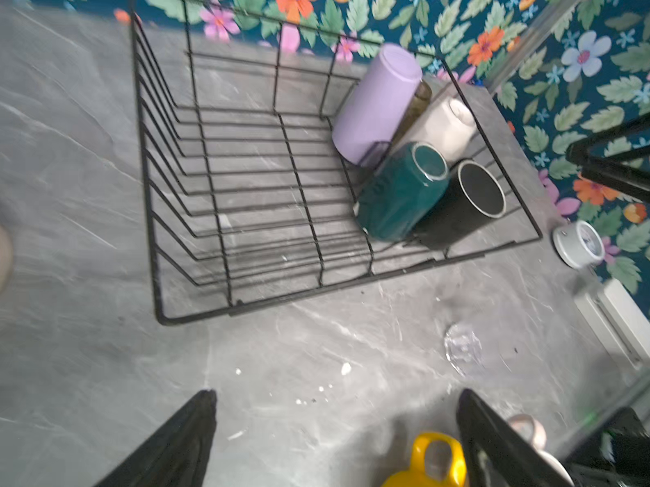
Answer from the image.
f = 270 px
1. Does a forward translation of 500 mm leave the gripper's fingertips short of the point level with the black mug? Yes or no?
No
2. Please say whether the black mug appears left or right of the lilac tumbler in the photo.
Right
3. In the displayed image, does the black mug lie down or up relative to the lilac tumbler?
Down
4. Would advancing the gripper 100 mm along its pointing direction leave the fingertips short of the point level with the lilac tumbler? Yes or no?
Yes
